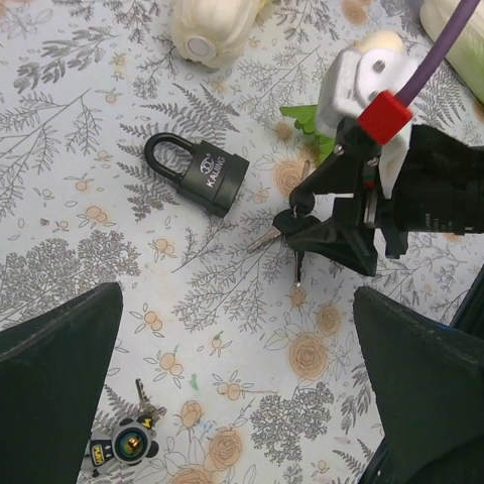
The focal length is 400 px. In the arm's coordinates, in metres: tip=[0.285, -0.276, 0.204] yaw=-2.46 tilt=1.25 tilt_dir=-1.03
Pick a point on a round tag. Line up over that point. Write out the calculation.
Round tag: pixel (128, 444)
Spot straight below the gripper: (145, 340)
Offset right in the picture ~ -0.008 m
Offset up in the picture ~ -0.071 m
Picture right, in the arm's axes = (cos(yaw), sin(yaw)) = (cos(-2.46), sin(-2.46)) = (-0.777, -0.630)
Picture up, in the arm's axes = (-sin(yaw), cos(yaw)) = (0.630, -0.777)
Move = offset right * picture right + offset up * picture up = -0.008 * (-0.777, -0.630) + (-0.071) * (0.630, -0.777) = (-0.039, 0.060) m
Target = tip + move = (0.285, -0.276) + (-0.039, 0.060) = (0.246, -0.216) m
Length of the move = sqrt((-0.039)**2 + 0.060**2) = 0.072 m
Lined up before moving (within 0.02 m)? 0.072 >= 0.02, so no
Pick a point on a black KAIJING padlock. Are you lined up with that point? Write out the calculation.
Black KAIJING padlock: pixel (199, 174)
Spot straight below the gripper: (145, 340)
Offset right in the picture ~ 0.027 m
Offset up in the picture ~ 0.135 m
Picture right, in the arm's axes = (cos(yaw), sin(yaw)) = (cos(-2.46), sin(-2.46)) = (-0.777, -0.630)
Picture up, in the arm's axes = (-sin(yaw), cos(yaw)) = (0.630, -0.777)
Move = offset right * picture right + offset up * picture up = 0.027 * (-0.777, -0.630) + 0.135 * (0.630, -0.777) = (0.064, -0.122) m
Target = tip + move = (0.285, -0.276) + (0.064, -0.122) = (0.349, -0.398) m
Length of the move = sqrt(0.064**2 + (-0.122)**2) = 0.138 m
Lined up (within 0.02 m)? 0.138 >= 0.02, so no
